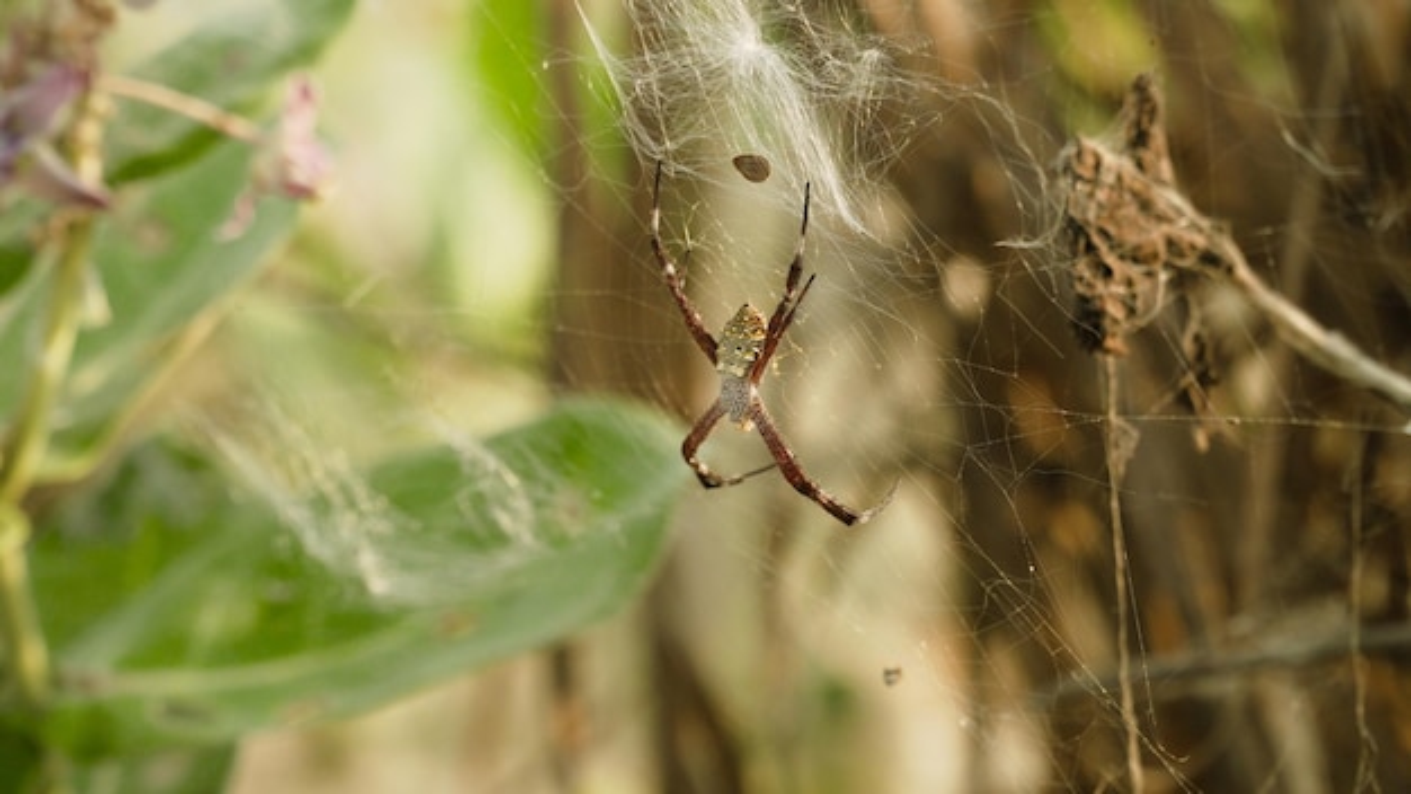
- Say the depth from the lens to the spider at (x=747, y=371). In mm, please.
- I'd estimate 294 mm.
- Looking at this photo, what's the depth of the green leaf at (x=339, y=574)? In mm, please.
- Around 364 mm.
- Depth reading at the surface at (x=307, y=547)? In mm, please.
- Close to 368 mm.
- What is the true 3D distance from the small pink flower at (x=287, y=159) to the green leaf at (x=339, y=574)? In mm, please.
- They're about 68 mm apart.
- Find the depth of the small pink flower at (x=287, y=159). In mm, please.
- It's about 320 mm away.
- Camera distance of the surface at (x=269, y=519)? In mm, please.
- It's 374 mm away.
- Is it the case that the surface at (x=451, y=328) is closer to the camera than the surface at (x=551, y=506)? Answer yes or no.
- no
